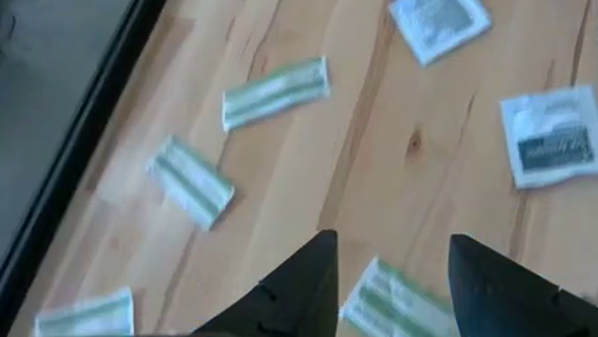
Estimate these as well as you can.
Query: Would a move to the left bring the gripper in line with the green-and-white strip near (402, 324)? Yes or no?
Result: No
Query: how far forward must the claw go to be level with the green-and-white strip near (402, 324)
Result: 98 millimeters
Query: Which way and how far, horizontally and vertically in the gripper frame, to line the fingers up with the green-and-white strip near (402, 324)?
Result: 14 millimeters to the right, then 102 millimeters down
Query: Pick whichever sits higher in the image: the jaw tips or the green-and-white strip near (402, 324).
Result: The jaw tips
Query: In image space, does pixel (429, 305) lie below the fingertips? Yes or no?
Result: Yes
